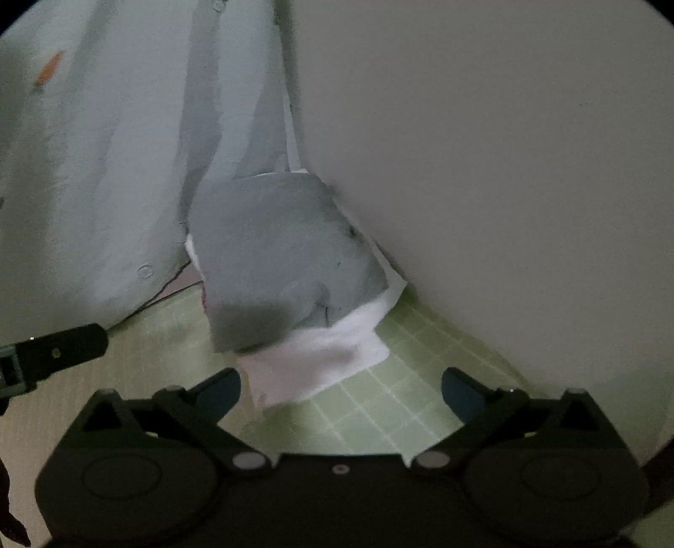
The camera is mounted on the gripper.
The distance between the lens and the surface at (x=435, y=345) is 17 inches.
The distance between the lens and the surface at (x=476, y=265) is 14 inches.
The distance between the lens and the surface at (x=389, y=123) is 13 inches.
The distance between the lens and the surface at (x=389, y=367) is 16 inches.
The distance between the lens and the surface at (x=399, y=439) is 13 inches.
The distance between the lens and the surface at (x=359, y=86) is 14 inches.
